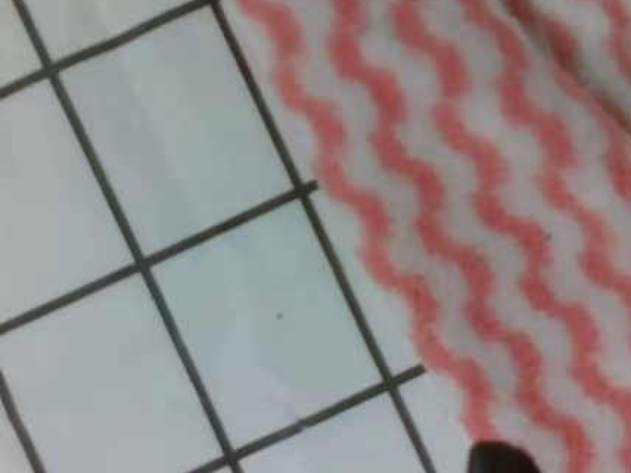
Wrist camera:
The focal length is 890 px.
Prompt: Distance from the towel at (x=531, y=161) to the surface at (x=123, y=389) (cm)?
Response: 10.4

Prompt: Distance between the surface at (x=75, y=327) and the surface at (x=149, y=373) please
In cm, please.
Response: 2.0

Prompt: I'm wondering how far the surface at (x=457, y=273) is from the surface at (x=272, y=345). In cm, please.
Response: 4.5

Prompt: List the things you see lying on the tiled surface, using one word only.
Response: Cloth

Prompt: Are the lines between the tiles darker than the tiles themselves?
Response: Yes, the lines are darker than the tiles.

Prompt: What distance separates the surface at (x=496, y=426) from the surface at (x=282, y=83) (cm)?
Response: 9.1

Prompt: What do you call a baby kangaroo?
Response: A joey

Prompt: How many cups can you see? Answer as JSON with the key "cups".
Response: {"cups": 0}

